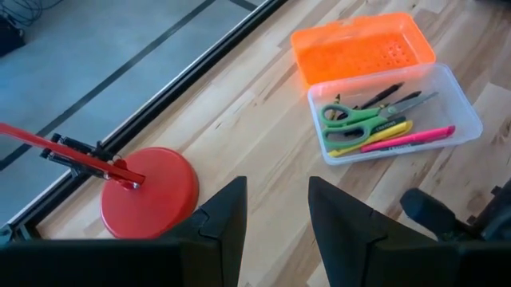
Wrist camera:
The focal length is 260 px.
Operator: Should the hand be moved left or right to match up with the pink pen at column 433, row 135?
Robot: right
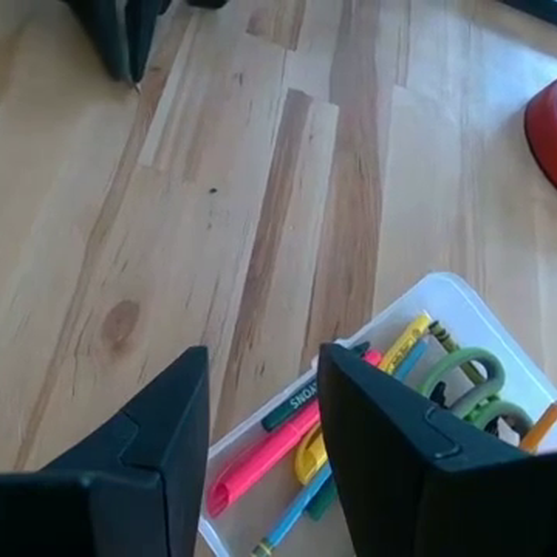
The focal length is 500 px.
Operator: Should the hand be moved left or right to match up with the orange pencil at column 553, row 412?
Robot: right
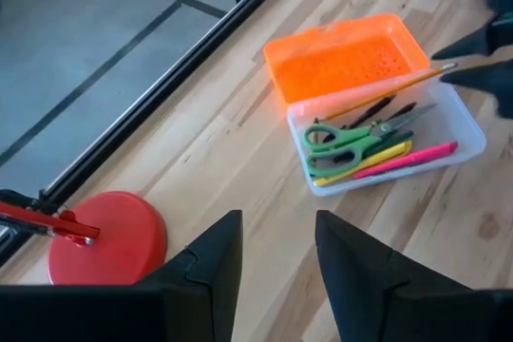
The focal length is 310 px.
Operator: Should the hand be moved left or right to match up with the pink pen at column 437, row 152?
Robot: right
